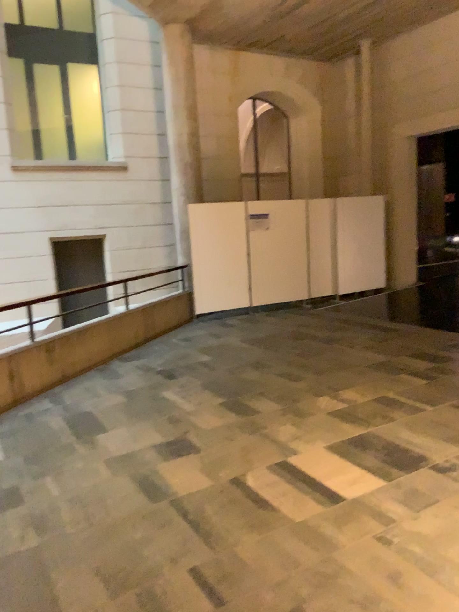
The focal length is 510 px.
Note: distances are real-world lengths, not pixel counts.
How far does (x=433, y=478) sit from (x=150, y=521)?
1667 millimetres

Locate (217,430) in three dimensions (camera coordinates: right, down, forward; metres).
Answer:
(-0.10, 0.97, 3.89)

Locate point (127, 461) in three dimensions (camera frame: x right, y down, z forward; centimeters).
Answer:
(-71, 107, 345)

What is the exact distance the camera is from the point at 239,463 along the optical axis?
333 cm

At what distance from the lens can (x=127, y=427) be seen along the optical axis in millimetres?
4027

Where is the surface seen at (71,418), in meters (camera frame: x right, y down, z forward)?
(-1.35, 0.97, 4.30)

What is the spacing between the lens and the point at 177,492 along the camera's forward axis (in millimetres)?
3012

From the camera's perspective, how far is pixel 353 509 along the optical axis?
2736 millimetres

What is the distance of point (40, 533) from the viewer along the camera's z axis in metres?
2.70

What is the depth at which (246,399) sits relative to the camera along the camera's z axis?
4527mm

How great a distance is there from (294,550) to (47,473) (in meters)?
1.78

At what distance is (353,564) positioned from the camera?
2.31 meters

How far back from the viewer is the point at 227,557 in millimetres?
2404

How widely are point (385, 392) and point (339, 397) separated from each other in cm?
41

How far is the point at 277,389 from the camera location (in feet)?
15.5

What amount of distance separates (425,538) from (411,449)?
97cm
